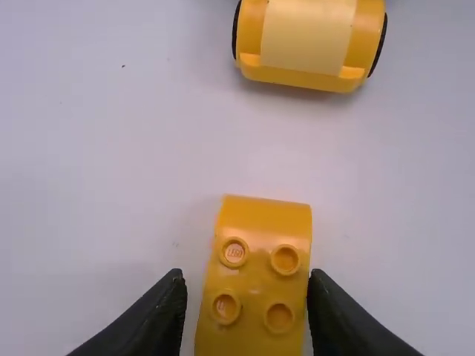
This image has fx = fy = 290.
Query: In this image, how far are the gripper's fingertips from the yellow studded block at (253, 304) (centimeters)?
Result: My estimate: 0.9 centimeters.
